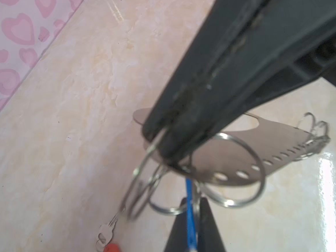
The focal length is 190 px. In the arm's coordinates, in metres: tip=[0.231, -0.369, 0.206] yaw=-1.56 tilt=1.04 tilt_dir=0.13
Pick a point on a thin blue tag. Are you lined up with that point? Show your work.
Thin blue tag: at (191, 224)
Going straight down, the gripper lands at: (220, 221)
Error right in the image: about 0.003 m
Error up in the image: about -0.006 m
Image right, in the arm's axes = (cos(yaw), sin(yaw)) = (cos(-1.56), sin(-1.56)) = (0.011, -1.000)
Image up, in the arm's axes = (-sin(yaw), cos(yaw)) = (1.000, 0.011)
Move = error right * image right + error up * image up = 0.003 * (0.011, -1.000) + (-0.006) * (1.000, 0.011) = (-0.006, -0.003) m
Target = tip + move = (0.231, -0.369) + (-0.006, -0.003) = (0.225, -0.372) m
Distance to move = sqrt((-0.006)^2 + (-0.003)^2) = 0.007 m
Lined up (within 0.02 m)? 0.007 < 0.02, so yes
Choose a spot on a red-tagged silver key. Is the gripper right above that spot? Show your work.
Red-tagged silver key: at (104, 233)
Going straight down, the gripper lands at: (220, 221)
Error right in the image: about -0.165 m
Error up in the image: about -0.011 m
Image right, in the arm's axes = (cos(yaw), sin(yaw)) = (cos(-1.56), sin(-1.56)) = (0.011, -1.000)
Image up, in the arm's axes = (-sin(yaw), cos(yaw)) = (1.000, 0.011)
Move = error right * image right + error up * image up = -0.165 * (0.011, -1.000) + (-0.011) * (1.000, 0.011) = (-0.013, 0.165) m
Target = tip + move = (0.231, -0.369) + (-0.013, 0.165) = (0.218, -0.204) m
Distance to move = sqrt((-0.013)^2 + 0.165^2) = 0.166 m
Lined up (within 0.02 m)? 0.166 >= 0.02, so no
